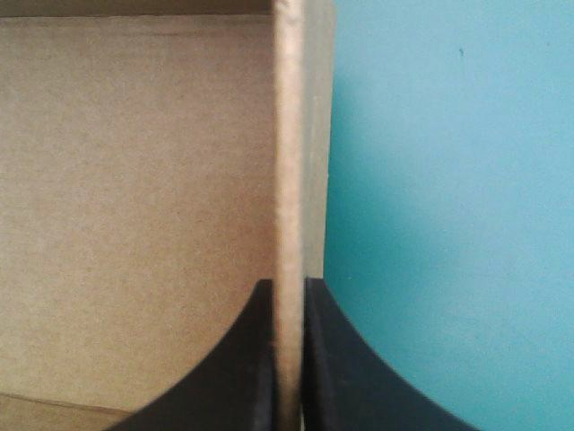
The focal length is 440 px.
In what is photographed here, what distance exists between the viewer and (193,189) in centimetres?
18.6

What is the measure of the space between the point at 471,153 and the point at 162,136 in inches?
5.57

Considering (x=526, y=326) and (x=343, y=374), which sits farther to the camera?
(x=526, y=326)

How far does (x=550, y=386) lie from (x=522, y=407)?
0.02 meters

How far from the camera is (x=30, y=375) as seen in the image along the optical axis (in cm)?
20.9

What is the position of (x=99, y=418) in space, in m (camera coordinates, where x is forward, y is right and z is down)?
(0.202, -0.085, 0.101)

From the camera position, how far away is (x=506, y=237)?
0.21m

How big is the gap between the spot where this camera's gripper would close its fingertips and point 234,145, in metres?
0.08

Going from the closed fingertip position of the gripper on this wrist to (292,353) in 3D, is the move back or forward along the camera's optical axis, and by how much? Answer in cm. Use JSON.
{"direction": "back", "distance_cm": 3.5}

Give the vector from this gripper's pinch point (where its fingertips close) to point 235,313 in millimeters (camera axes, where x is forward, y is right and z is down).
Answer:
(68, -23, 19)

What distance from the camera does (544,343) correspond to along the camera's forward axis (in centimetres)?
21.3

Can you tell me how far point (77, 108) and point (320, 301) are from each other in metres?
0.14

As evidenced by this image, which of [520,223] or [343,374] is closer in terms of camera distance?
[343,374]

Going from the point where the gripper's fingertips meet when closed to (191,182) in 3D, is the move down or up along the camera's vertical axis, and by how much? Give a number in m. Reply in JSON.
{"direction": "up", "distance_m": 0.037}

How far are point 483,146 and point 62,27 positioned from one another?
19.2 cm

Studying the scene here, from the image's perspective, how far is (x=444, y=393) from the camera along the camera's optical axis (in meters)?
0.22

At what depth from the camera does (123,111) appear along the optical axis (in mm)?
185

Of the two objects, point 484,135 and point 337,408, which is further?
point 484,135

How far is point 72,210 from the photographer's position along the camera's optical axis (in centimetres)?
19.5

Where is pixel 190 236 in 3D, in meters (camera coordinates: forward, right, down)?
(0.189, -0.041, 0.018)

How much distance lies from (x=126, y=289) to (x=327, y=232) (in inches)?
3.91

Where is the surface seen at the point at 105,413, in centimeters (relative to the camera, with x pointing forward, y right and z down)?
(20.5, -8.3, 10.0)

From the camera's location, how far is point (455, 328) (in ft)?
0.72

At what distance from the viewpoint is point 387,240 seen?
0.22 m

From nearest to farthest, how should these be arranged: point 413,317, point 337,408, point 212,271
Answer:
point 337,408
point 212,271
point 413,317

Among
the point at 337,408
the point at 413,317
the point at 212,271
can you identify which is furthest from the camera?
the point at 413,317

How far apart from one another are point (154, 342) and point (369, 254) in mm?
109
